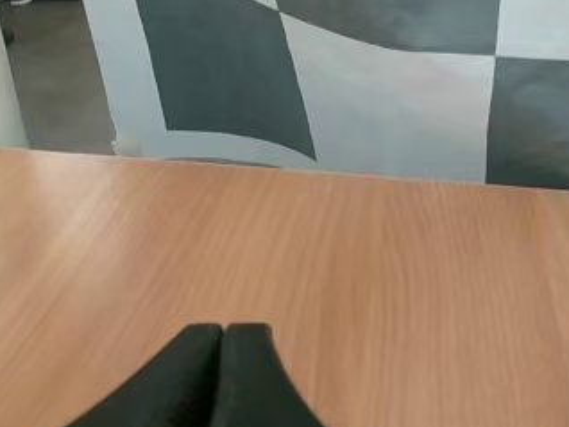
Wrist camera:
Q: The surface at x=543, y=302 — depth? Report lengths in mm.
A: Looks like 338 millimeters.
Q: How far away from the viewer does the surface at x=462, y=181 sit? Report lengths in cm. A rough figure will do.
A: Maybe 45 centimeters.
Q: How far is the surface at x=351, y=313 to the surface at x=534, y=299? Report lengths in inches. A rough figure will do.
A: Around 4 inches, point to point.
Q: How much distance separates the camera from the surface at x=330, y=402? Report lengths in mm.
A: Close to 290 millimeters.
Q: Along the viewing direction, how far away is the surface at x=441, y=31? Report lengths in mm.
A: I'd estimate 423 millimeters.
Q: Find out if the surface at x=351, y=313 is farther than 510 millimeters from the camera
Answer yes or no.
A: no
